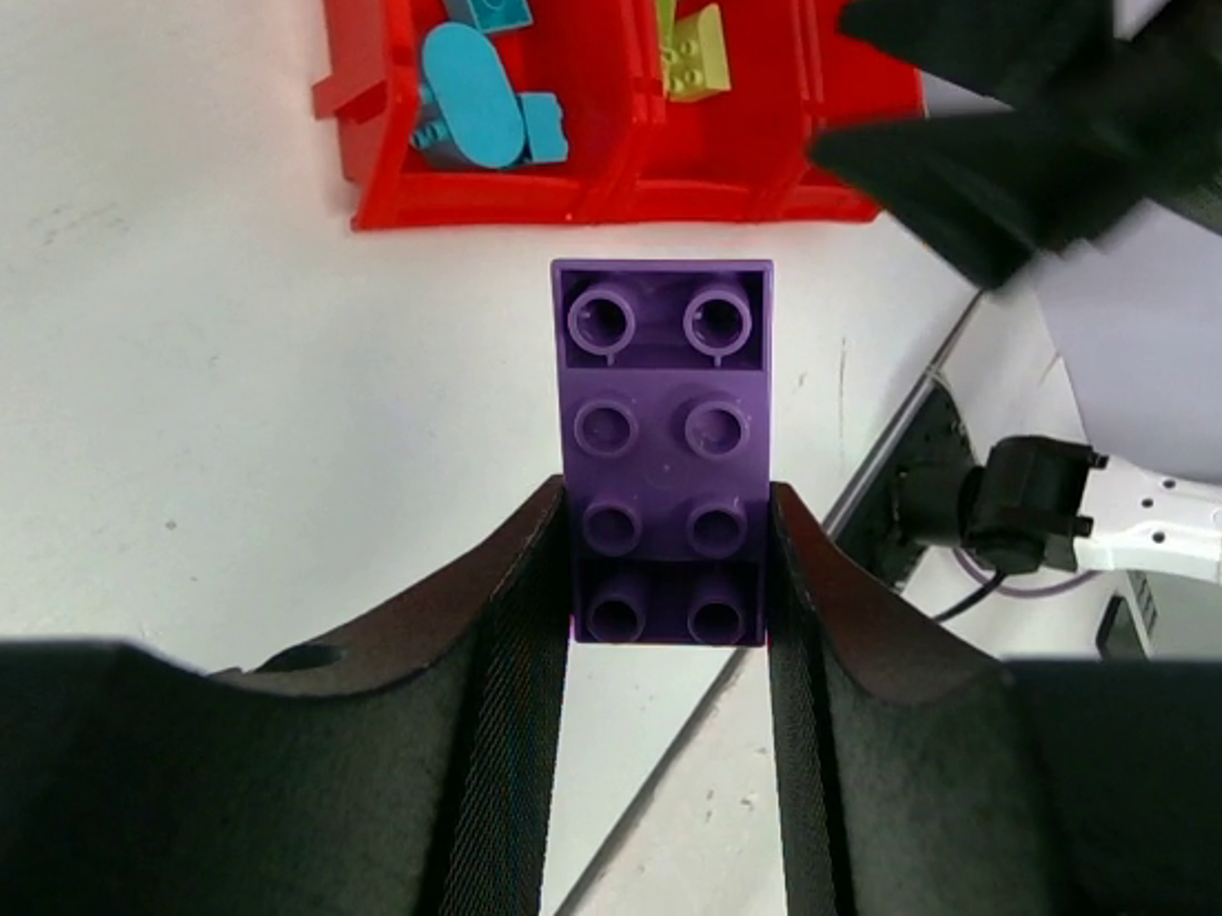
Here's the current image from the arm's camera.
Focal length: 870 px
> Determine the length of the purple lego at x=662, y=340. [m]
0.060
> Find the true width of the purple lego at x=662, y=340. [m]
0.031
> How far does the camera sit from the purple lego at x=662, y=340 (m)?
0.129
